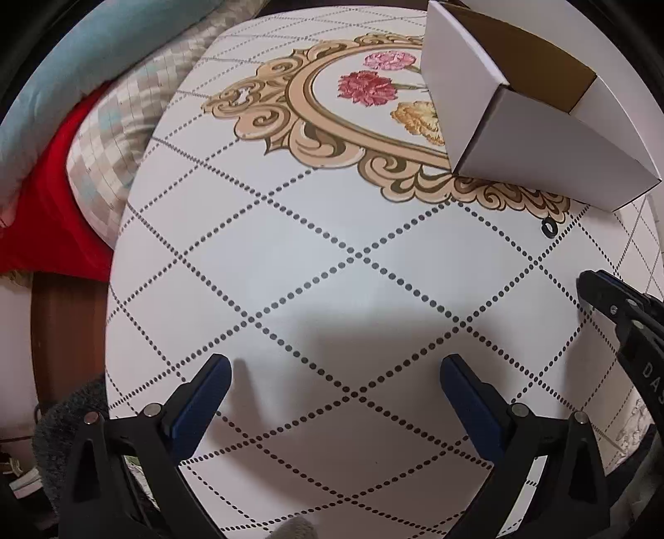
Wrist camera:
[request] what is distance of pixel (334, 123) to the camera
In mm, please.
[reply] 142mm, roughly.
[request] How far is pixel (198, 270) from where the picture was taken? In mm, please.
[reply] I'd say 133mm.
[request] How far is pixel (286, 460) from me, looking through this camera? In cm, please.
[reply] Looks like 11.1cm.
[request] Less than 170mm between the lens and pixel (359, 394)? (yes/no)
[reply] Yes.
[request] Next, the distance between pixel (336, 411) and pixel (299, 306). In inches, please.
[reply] That's roughly 2.2in.
